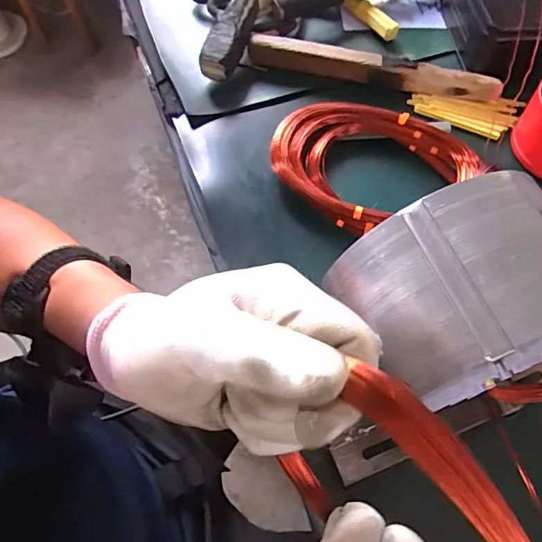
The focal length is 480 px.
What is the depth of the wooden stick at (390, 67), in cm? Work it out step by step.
Opposite edges: (247, 47), (502, 93)
Actual span: about 29.1 cm
Apparent span = sqrt((502 - 247)^2 + (93 - 47)^2) = 259 px
Depth = focal length * actual span / apparent span = 480 * 29.1 / 259 = 53.9 cm
